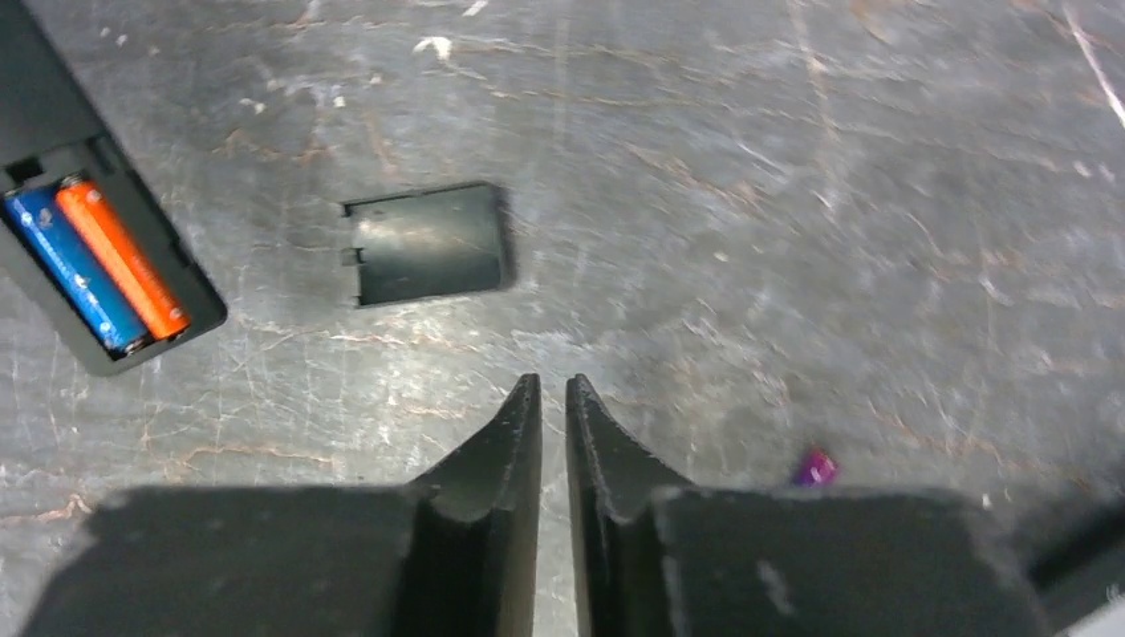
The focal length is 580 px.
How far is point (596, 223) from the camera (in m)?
0.200
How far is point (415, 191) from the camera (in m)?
0.206
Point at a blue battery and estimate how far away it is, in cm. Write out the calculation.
Position in the image: (100, 301)
Endpoints: (57, 280), (93, 257)
Apparent span = √((93 − 57)² + (280 − 257)²) = 43 px
True span ≈ 1.0 cm
Depth = focal length × true span / apparent span = 580 × 1.0 / 43 = 13.5 cm
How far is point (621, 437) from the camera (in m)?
0.103
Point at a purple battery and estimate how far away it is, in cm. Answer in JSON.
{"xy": [817, 467], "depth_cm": 19.0}
